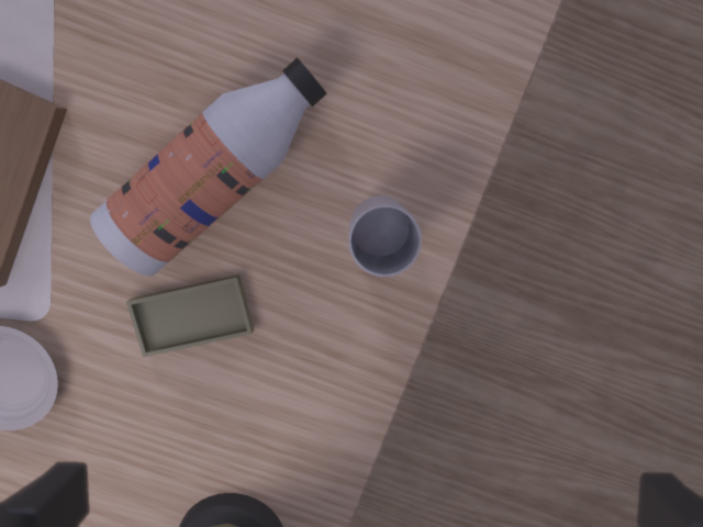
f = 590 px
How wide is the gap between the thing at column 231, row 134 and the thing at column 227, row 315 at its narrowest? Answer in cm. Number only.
2

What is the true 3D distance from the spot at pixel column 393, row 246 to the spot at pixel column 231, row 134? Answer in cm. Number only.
14

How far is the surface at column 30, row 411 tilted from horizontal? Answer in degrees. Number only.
44

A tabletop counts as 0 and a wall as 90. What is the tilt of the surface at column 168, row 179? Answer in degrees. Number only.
16

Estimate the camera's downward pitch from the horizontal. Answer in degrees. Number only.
79

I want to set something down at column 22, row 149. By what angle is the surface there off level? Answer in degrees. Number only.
0

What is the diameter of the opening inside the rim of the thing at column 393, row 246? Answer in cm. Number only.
4

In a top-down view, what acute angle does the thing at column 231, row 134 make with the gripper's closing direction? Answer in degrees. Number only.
41

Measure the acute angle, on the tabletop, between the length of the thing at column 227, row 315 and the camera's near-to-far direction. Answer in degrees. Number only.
76

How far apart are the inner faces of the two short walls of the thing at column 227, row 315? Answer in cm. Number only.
8

